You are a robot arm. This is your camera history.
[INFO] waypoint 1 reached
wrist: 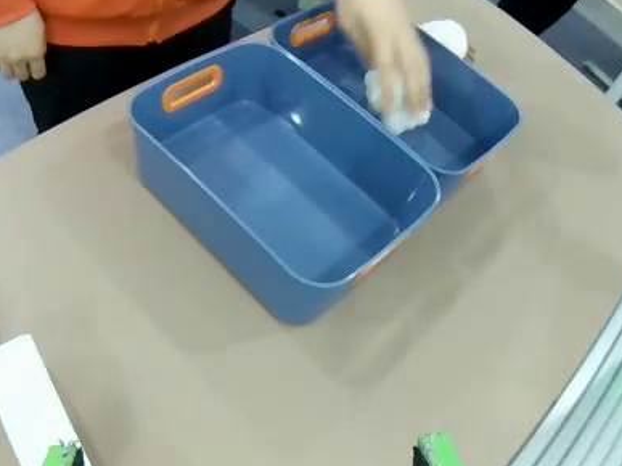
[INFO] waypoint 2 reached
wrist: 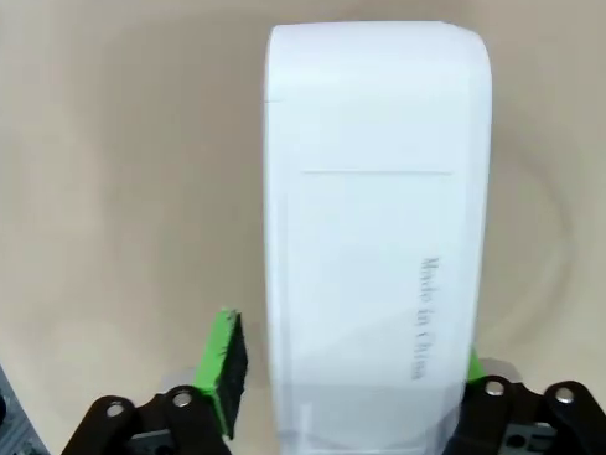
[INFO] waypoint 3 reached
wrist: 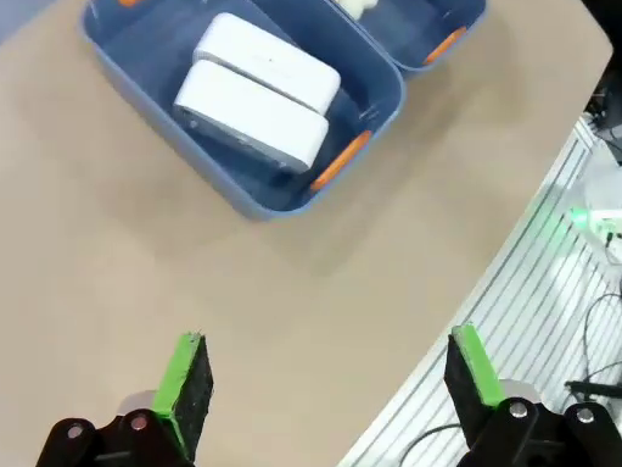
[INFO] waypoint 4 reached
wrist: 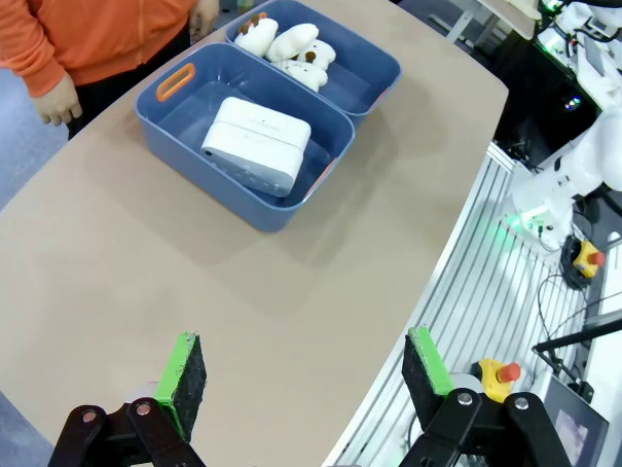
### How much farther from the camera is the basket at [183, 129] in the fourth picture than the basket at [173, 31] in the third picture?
4.7in.

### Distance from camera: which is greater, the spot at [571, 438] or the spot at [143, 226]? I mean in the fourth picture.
The spot at [571, 438].

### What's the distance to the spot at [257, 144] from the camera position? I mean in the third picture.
Around 15.2in.

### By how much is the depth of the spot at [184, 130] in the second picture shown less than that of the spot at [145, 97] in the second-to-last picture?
7.0in.

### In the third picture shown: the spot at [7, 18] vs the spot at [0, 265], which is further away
The spot at [7, 18].

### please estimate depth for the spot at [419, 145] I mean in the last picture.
Around 26.9in.

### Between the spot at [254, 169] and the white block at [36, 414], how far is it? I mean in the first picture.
Around 14.0in.

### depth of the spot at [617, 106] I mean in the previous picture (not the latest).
Around 74.9in.

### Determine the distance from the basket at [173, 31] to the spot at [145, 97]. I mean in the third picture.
Around 5.7in.

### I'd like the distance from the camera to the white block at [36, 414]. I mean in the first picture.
Around 15.1in.

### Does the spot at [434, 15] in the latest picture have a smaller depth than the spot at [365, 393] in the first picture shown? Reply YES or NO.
NO.

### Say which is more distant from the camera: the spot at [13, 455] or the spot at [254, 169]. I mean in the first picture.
The spot at [254, 169].

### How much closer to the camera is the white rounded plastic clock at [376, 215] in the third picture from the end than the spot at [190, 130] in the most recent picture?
18.2in.

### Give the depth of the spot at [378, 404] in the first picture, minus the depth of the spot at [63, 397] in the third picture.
6.2in.

